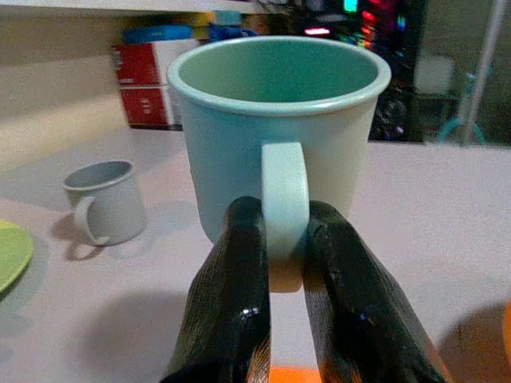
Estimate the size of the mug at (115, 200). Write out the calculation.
Physical size ≈ 7.7 cm
Edges: (74, 212), (139, 194)
Apparent size = √((139 − 74)² + (212 − 194)²) = 67 px
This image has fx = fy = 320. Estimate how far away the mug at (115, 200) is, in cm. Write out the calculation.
Depth = focal length × physical size ÷ apparent size = 320 × 7.7 ÷ 67 = 36.8 cm
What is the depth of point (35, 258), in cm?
35.8
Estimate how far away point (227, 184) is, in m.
0.116
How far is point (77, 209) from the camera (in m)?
0.320
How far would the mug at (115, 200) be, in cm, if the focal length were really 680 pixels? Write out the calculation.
Depth = focal length × physical size ÷ apparent size = 680 × 7.7 ÷ 67 = 78.1 cm
